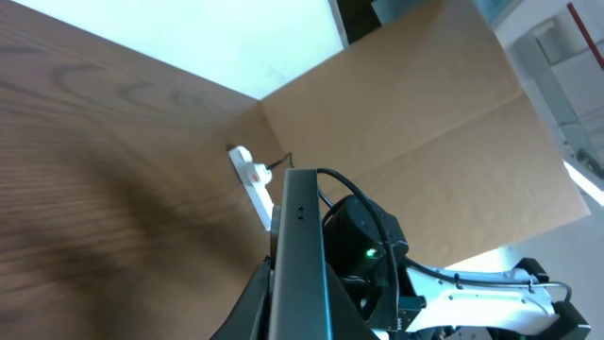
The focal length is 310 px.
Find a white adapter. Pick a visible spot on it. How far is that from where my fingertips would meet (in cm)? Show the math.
Where the fingertips would meet: at (301, 279), depth: about 9.5 cm
White adapter: at (255, 174), depth: about 70.7 cm
Ahead = object depth - fingertip depth = 70.7 - 9.5 = 61.2 cm
Right of the fingertips: about -11.2 cm
Down from the fingertips: about -2.5 cm
Straight-line distance = sqrt(ahead^2 + right^2 + down^2) = sqrt(61.2^2 + (-11.2)^2 + (-2.5)^2) = 62.3 cm
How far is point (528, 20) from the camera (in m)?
2.27
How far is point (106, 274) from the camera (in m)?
0.32
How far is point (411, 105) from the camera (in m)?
1.00
